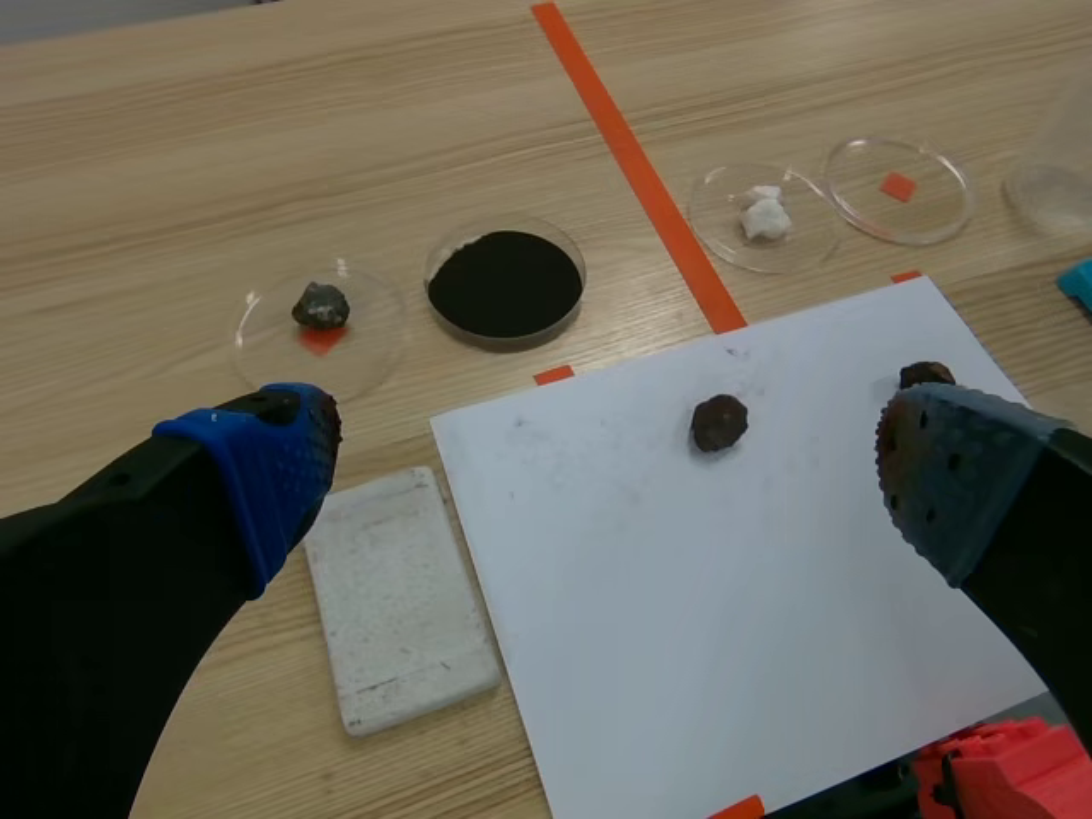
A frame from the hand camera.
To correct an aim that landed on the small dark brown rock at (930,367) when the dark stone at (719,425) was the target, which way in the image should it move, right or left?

Left

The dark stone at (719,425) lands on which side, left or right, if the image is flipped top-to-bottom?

Right

